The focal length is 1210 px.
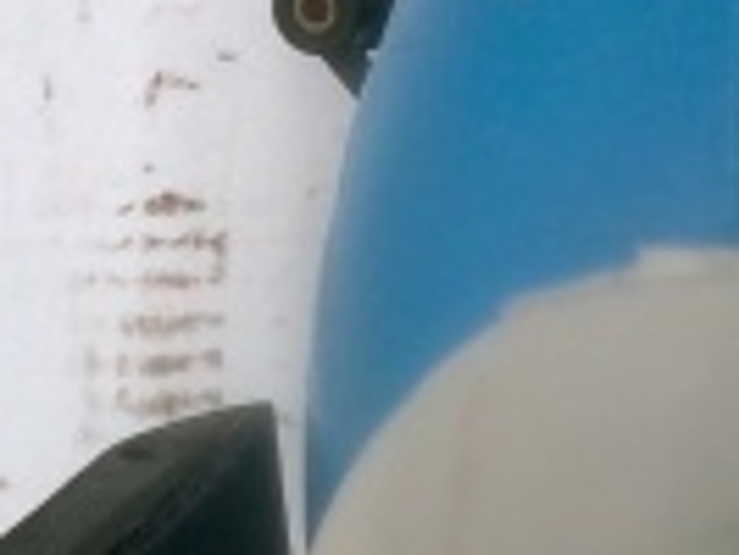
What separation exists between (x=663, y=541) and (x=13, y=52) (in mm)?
362

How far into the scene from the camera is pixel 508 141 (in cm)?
5.7

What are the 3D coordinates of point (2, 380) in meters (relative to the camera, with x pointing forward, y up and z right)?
(0.376, -0.030, -0.100)

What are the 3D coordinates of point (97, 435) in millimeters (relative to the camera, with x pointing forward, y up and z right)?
(369, -46, -74)

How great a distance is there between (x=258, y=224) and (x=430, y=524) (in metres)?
0.318

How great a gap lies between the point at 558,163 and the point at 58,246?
13.08 inches

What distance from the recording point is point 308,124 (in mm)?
356

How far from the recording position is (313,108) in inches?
14.02

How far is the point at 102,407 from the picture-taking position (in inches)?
14.52

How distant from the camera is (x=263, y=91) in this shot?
0.360 m

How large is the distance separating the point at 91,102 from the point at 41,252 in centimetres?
4.5

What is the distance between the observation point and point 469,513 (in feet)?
0.140

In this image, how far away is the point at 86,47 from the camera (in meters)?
0.373

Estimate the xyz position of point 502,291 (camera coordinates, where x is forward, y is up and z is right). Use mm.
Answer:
(52, -1, 6)

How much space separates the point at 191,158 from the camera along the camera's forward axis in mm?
364

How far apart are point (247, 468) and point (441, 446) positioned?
68 millimetres

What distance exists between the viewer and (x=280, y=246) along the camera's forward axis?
1.172ft
